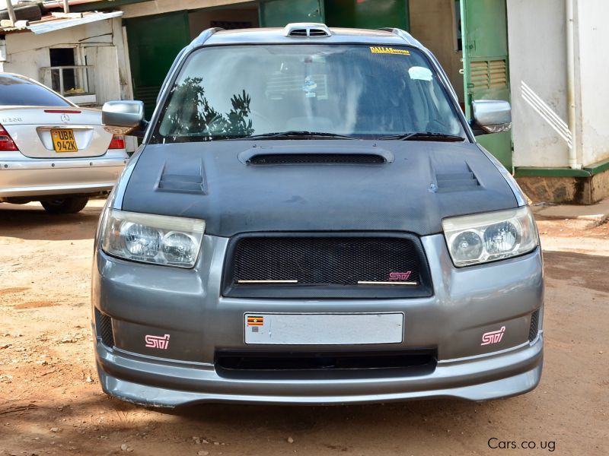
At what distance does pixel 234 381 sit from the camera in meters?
2.75

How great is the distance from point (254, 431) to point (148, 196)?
1031mm

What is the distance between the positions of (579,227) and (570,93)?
5.90 ft

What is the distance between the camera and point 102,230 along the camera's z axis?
121 inches

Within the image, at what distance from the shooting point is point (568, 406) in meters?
3.51

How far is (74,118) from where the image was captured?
798 centimetres

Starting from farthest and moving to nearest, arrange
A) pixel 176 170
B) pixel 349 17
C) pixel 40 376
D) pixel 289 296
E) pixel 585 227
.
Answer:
pixel 349 17 > pixel 585 227 > pixel 40 376 > pixel 176 170 > pixel 289 296

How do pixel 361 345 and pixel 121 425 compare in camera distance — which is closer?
pixel 361 345

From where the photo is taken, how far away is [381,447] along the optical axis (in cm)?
306

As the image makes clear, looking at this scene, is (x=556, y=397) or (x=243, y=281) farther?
(x=556, y=397)

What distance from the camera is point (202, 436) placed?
3162 mm

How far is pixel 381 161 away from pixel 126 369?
4.22ft

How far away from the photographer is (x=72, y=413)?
11.1ft

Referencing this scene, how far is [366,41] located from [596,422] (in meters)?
2.20

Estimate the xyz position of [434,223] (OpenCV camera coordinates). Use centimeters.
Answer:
(46, -1, 284)

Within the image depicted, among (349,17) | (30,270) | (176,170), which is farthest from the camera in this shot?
(349,17)

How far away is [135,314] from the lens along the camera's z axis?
2.83 metres

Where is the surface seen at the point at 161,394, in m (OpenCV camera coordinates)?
(-0.51, 0.59, 2.84)

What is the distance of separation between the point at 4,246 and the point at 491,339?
5.71m

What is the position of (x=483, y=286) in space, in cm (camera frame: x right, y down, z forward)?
(63, 21, 283)

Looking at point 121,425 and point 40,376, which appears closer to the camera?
point 121,425

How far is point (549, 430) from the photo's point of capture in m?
3.25

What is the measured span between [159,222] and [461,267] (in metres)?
1.10
